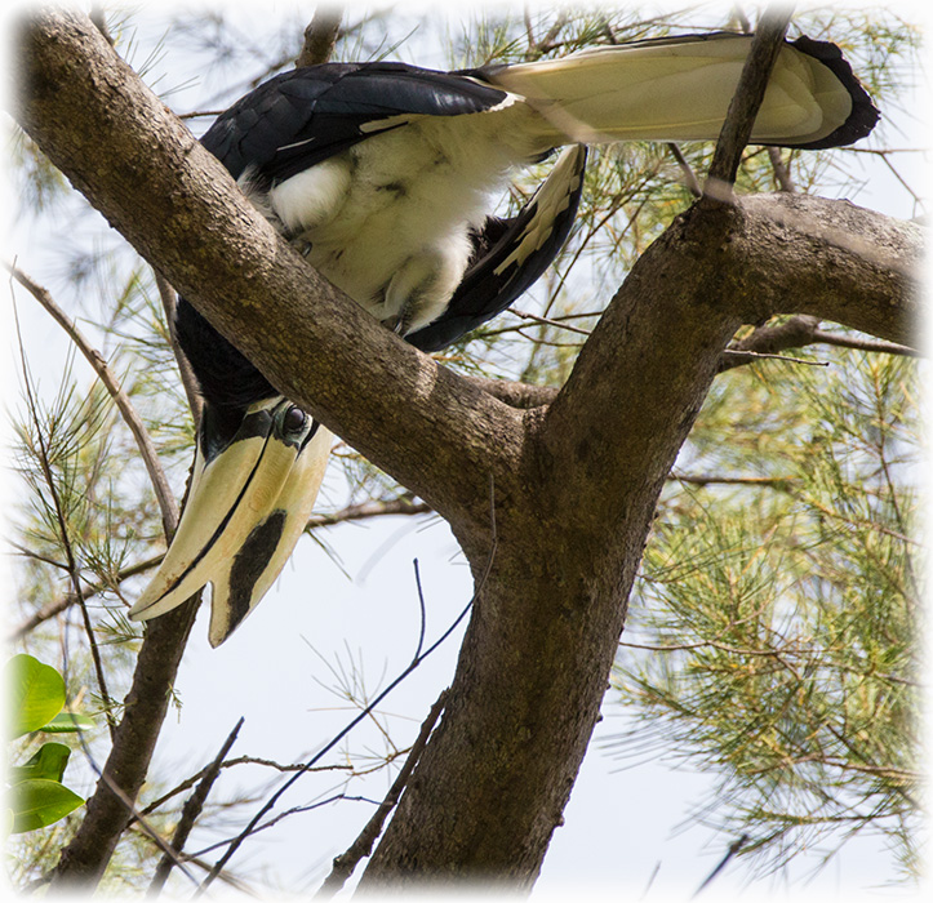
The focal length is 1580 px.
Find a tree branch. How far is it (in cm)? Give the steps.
Pixel: (262, 274)
Edge pixels: (22, 49), (487, 525)
Apparent size = √((487 - 22)² + (525 - 49)²) = 665 px
Real size ≈ 34.7 cm
Depth = focal length · real size / apparent size = 1580 · 34.7 / 665 = 82.4 cm
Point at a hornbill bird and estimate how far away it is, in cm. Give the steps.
Pixel: (430, 235)
Edge pixels: (130, 612), (807, 39)
Apparent size = √((807 - 130)² + (612 - 39)²) = 887 px
Real size ≈ 55.2 cm
Depth = focal length · real size / apparent size = 1580 · 55.2 / 887 = 98.3 cm
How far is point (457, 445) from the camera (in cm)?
84.9
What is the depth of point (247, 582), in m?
1.038
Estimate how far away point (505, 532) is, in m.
0.854
